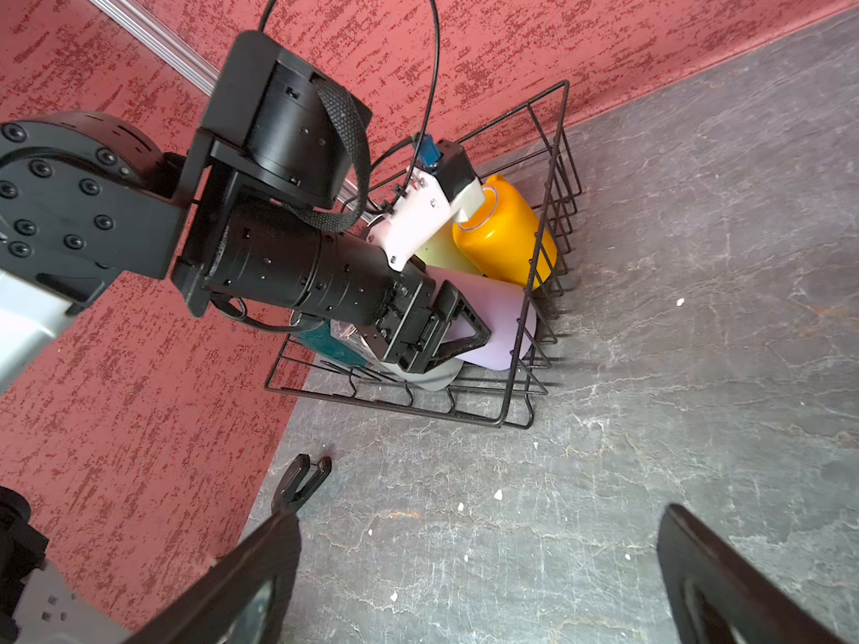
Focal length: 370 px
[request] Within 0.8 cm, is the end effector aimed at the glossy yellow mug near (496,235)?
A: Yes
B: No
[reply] B: No
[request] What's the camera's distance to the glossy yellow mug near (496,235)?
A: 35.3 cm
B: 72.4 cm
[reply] A: 35.3 cm
